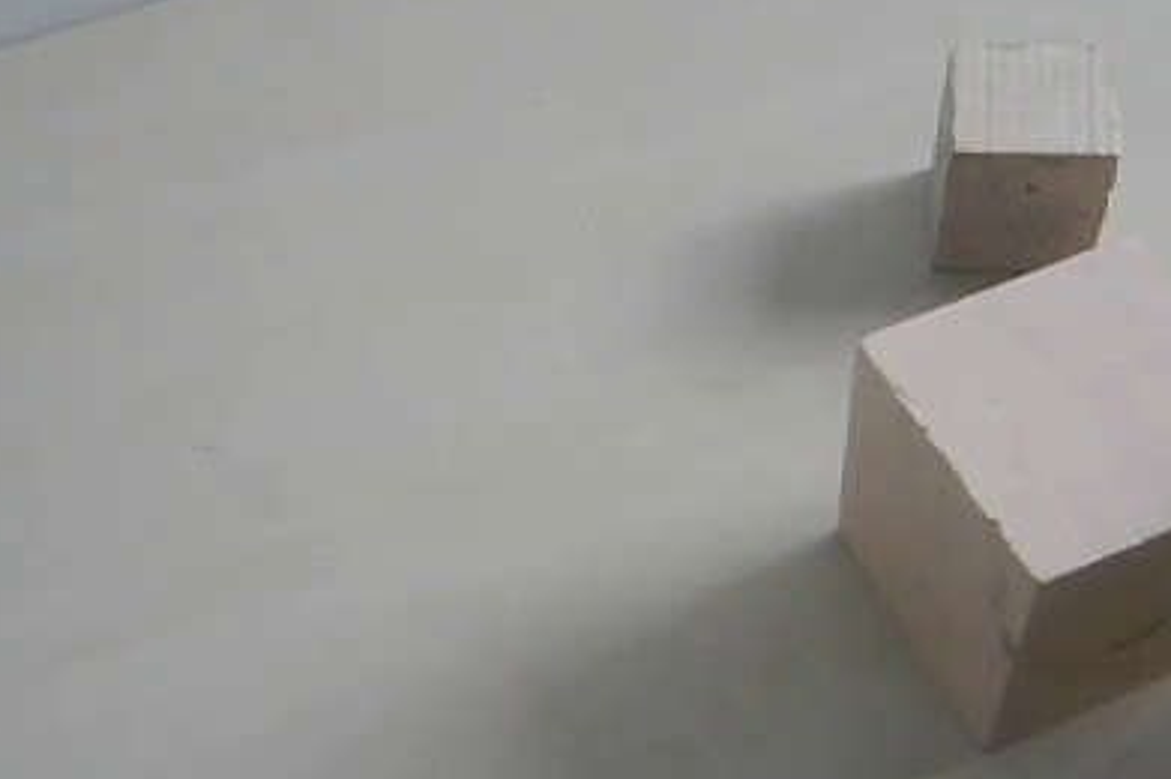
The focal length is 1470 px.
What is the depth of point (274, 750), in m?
0.390
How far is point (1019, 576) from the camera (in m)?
0.323
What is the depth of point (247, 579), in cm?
42.1
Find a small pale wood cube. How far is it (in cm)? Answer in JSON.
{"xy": [1082, 486], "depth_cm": 32.8}
